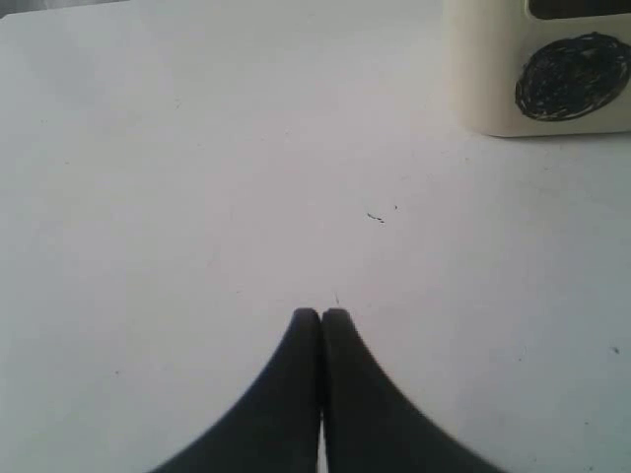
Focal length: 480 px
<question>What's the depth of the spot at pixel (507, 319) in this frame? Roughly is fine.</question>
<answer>approximately 179 mm</answer>
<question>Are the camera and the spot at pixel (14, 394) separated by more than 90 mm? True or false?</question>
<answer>true</answer>
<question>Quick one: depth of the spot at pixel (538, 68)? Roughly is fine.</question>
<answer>approximately 203 mm</answer>
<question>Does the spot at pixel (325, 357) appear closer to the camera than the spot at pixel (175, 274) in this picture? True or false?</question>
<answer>true</answer>
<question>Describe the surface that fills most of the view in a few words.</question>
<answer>A plain whitish surface with small dark marks</answer>
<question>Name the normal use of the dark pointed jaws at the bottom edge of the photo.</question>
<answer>Gripping and picking up objects</answer>
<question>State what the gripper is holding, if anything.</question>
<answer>The gripper does not appear to be holding anything.</answer>
